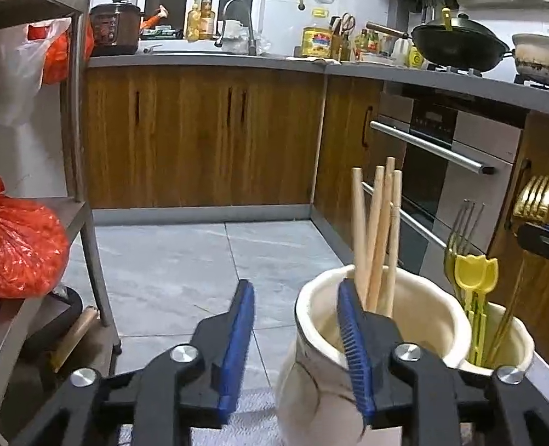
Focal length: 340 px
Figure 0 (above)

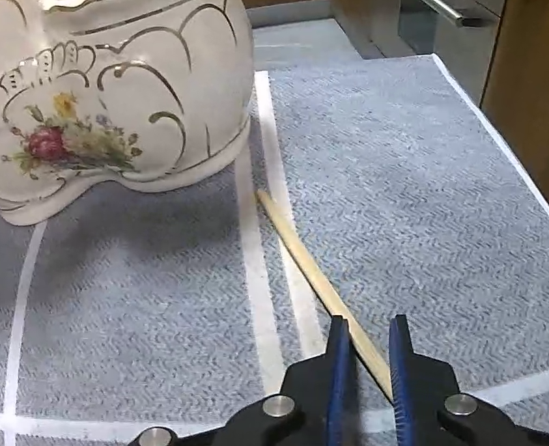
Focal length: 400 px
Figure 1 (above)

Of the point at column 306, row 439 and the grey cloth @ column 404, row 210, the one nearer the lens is the point at column 306, row 439.
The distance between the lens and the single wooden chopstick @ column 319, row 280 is 0.14 metres.
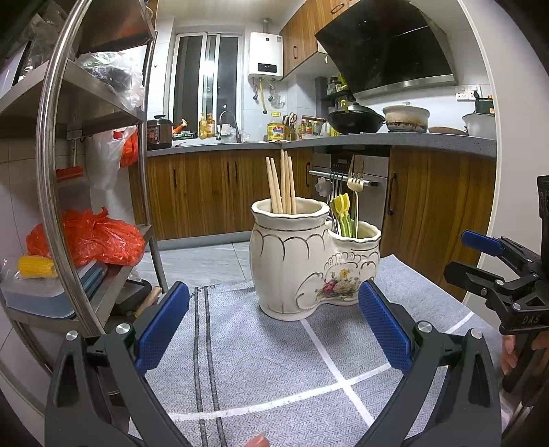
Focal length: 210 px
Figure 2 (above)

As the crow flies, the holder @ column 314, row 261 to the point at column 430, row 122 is 1.26 metres.
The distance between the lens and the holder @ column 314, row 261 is 0.21 metres.
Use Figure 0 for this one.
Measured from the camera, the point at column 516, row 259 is 0.55 metres away.
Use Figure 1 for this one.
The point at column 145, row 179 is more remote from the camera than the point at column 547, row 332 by 0.06 metres.
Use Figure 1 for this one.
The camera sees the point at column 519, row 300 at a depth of 0.12 metres.
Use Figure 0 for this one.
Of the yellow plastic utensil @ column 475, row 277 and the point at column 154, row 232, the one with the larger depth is the point at column 154, row 232.
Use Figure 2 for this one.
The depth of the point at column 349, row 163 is 0.87 metres.
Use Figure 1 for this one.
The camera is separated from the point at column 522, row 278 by 0.13 metres.
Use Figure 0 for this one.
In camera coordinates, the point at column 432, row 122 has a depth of 0.79 metres.
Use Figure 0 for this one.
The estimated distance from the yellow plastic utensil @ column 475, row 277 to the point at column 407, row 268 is 0.79 metres.
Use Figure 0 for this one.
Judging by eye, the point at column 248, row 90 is 1.39 metres from the camera.
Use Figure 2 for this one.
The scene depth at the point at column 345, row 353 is 0.18 metres.
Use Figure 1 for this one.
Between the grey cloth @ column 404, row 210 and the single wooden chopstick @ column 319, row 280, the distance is 0.05 metres.
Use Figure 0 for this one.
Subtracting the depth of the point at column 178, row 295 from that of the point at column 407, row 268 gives -0.19 metres.
